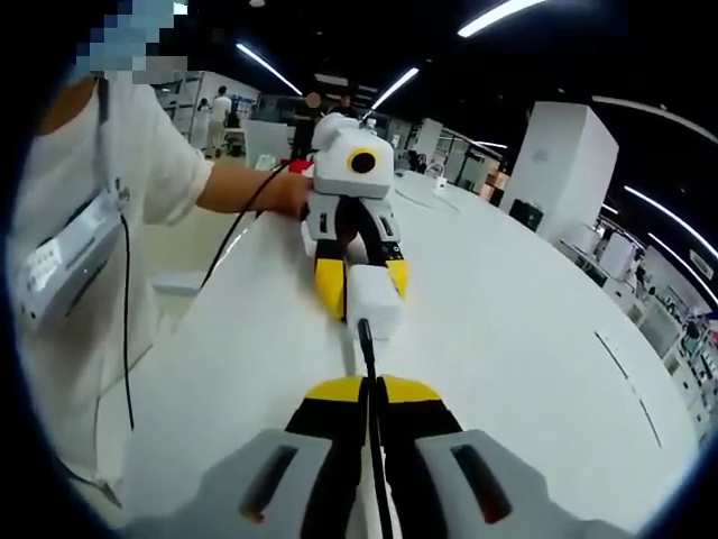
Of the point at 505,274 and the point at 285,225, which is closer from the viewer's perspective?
the point at 285,225

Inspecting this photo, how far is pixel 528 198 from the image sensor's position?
2.486m

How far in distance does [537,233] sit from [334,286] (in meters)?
2.990

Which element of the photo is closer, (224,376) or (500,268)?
(224,376)

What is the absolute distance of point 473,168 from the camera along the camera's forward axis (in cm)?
534.9

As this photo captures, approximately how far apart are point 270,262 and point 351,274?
0.093 metres

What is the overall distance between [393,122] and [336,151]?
6.359m

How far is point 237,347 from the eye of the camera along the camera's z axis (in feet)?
0.420

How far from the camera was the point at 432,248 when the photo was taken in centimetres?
36.4

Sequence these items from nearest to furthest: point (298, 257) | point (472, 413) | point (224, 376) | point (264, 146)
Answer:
point (224, 376), point (472, 413), point (298, 257), point (264, 146)

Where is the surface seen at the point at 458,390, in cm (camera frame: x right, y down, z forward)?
(6.1, 8.2, 14.7)

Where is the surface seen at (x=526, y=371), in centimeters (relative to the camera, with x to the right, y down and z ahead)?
(14.6, 9.1, 17.6)

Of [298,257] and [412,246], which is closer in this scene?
[298,257]

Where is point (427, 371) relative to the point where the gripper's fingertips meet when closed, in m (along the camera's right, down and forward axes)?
(0.029, 0.013, 0.029)

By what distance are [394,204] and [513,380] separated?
0.465 meters

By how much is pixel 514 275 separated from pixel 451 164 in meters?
6.268

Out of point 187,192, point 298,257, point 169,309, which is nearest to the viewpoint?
point 298,257

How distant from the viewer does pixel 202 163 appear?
0.901ft

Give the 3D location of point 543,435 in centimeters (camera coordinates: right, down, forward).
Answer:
(13.3, 12.4, 11.5)

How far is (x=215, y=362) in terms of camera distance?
4.46 inches

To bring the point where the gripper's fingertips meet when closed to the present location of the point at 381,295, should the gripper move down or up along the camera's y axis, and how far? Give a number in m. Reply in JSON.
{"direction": "up", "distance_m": 0.041}

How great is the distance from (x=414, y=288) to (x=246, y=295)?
0.539ft

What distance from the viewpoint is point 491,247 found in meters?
0.488

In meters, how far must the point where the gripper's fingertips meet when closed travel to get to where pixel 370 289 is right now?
0.059

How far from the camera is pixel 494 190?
3.312m

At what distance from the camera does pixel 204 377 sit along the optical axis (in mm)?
101

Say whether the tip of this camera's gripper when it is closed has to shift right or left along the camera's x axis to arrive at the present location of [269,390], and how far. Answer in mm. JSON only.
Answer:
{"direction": "left", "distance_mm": 68}
